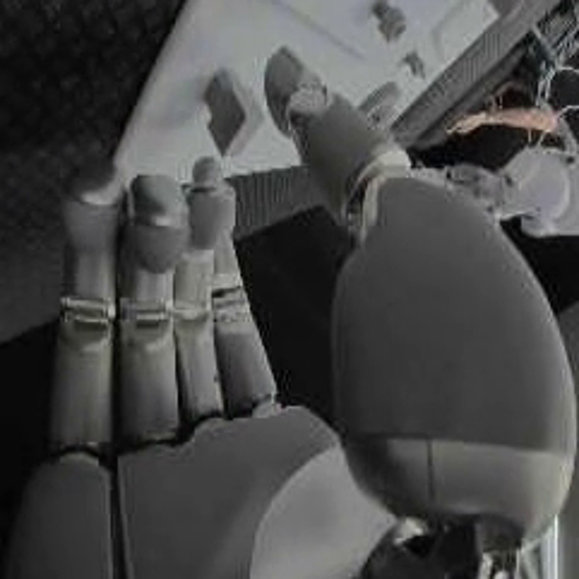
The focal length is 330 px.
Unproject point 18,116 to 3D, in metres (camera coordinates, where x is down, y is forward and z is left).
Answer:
(-0.042, 0.077, 0.089)

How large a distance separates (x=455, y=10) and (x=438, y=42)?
1.38 inches

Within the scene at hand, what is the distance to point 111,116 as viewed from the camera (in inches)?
4.24

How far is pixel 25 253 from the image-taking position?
136 millimetres

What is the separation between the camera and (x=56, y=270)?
171 mm

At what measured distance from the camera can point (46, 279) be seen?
17.1 centimetres

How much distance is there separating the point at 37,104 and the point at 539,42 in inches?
57.03

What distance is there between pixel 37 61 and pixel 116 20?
2.7 cm

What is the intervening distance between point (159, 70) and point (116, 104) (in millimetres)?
22

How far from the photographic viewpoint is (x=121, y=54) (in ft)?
0.29

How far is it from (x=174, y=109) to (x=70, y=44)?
0.05 m

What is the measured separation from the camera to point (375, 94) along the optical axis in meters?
0.26

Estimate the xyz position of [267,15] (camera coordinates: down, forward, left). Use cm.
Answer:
(-8.5, 10.7, 0.8)

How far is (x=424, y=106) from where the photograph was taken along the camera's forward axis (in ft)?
1.58

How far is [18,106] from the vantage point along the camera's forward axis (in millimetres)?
74

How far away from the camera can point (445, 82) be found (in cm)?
43.0

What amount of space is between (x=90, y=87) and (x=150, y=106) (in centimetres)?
2.6

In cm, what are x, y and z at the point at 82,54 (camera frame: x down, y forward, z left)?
(-5.7, 7.7, 6.5)
